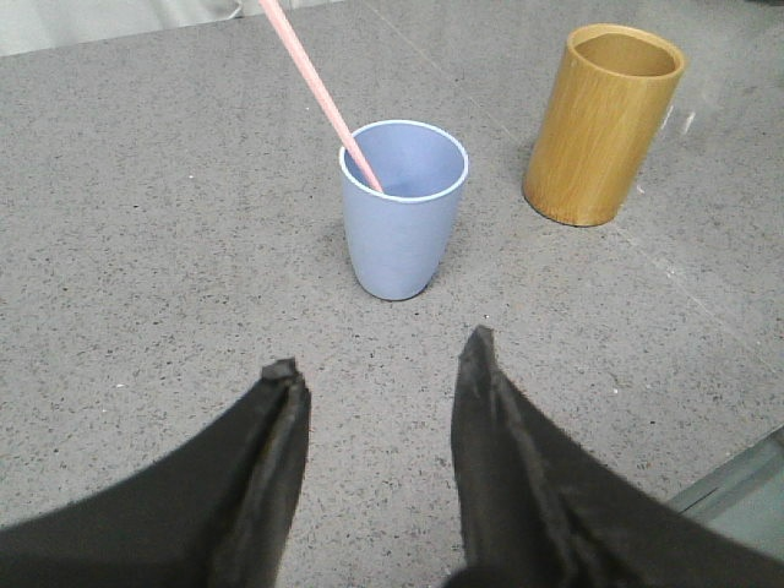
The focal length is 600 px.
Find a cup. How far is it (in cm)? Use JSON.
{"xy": [402, 207], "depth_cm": 33.9}
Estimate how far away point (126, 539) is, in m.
0.062
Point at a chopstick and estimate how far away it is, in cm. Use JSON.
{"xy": [317, 86], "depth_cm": 33.4}
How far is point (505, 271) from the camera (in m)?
0.449
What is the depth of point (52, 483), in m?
0.322
